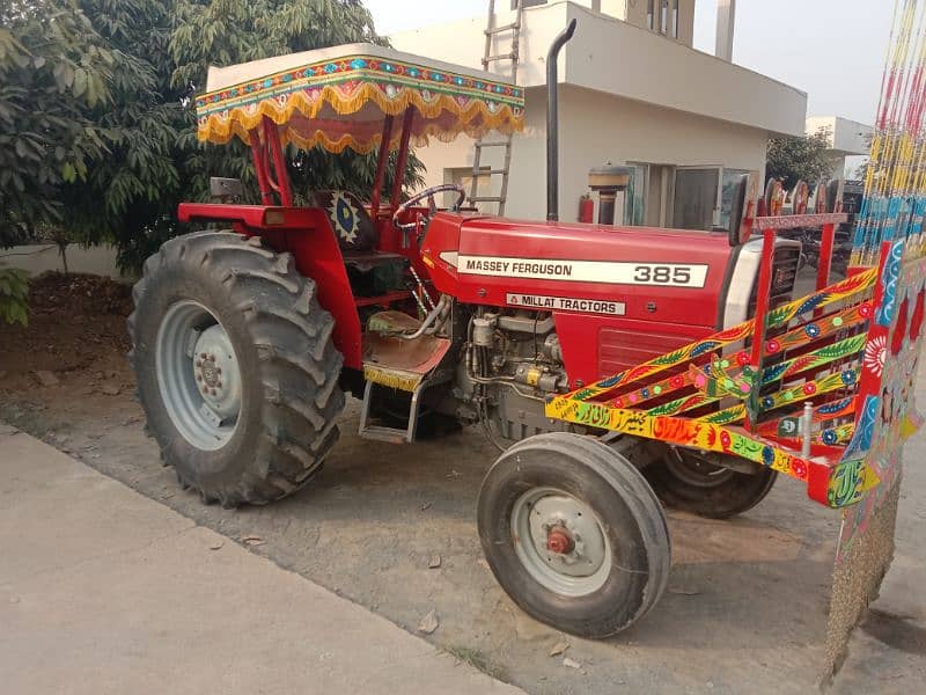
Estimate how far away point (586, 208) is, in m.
5.285
